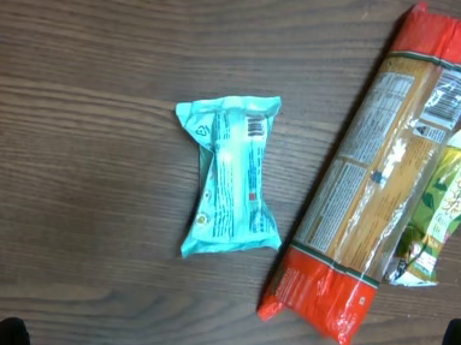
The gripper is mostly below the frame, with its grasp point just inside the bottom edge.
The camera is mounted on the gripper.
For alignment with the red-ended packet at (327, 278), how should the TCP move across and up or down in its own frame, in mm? Right by 76 mm, then down by 110 mm.
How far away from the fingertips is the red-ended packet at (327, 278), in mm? Roughly 217 mm.
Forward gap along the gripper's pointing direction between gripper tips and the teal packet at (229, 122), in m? Approx. 0.229 m.
